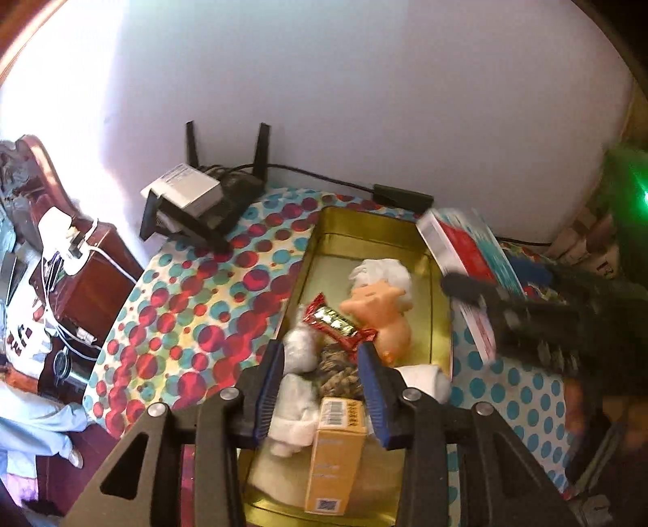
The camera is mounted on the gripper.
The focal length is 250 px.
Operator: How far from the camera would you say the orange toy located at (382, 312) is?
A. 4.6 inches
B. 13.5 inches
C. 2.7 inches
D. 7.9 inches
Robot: D
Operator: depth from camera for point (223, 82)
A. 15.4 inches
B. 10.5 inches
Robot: B
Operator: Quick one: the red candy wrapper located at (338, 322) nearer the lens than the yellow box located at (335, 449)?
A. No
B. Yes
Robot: A
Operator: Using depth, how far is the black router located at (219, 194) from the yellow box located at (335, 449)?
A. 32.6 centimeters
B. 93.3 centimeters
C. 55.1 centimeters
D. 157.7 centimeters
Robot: A
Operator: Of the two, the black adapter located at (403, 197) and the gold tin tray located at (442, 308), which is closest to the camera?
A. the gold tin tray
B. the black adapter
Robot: A
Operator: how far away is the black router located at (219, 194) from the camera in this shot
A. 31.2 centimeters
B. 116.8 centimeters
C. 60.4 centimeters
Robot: A
